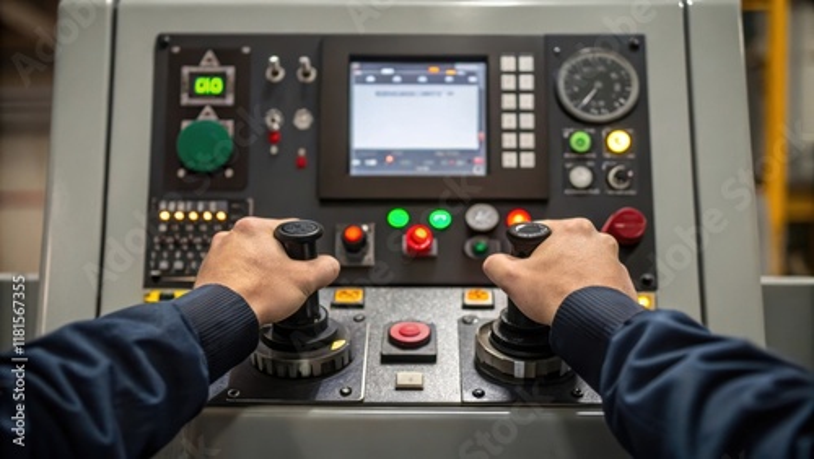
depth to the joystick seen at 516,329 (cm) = 105.9
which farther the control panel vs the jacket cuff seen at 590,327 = control panel
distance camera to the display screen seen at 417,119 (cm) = 120.7
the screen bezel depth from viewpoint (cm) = 119.4
